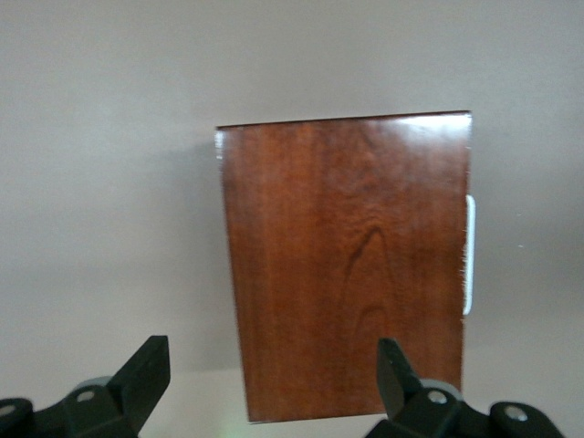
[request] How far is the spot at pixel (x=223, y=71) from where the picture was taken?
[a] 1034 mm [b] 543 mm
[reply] [b]
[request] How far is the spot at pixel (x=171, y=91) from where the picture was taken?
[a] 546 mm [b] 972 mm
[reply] [a]
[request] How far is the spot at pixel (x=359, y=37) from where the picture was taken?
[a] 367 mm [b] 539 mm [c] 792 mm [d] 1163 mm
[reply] [b]
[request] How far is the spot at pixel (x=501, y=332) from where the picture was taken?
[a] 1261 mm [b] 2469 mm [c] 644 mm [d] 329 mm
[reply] [c]
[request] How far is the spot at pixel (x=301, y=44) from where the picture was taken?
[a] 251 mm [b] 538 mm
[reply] [b]
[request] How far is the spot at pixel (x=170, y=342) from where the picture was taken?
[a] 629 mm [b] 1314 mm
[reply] [a]
